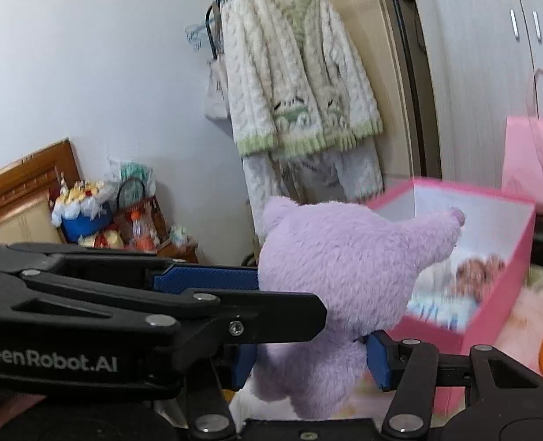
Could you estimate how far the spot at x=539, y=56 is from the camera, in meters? 0.618 meters
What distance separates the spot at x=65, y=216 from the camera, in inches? 40.3 inches
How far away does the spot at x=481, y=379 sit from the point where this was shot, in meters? 0.061 meters
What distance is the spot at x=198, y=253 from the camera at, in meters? 1.587 meters
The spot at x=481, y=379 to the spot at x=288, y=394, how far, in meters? 0.082 meters
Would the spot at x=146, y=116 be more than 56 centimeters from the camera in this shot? Yes
